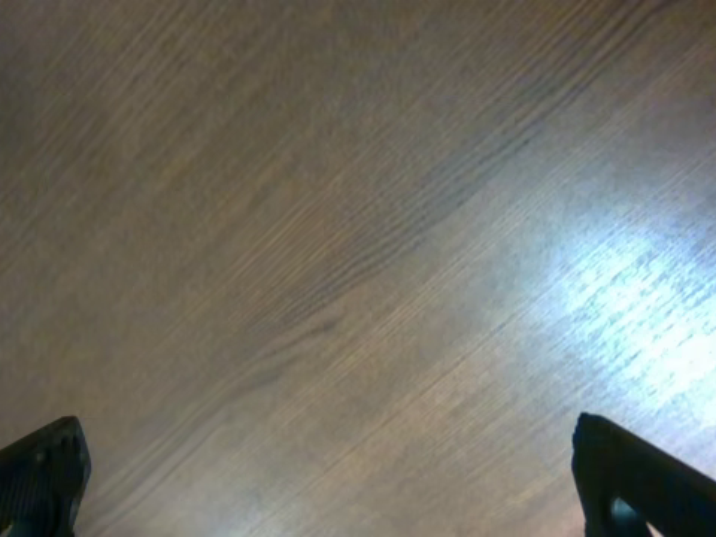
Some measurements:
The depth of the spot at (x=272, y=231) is 29.3 cm.
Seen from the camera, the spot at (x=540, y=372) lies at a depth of 32.5 cm.
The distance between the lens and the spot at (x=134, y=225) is 28.7 cm.
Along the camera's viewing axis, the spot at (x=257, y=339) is 30.9 cm out.
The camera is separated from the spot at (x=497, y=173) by 29.2 cm.
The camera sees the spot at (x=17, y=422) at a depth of 31.4 cm.
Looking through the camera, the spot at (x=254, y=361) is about 31.2 cm away.
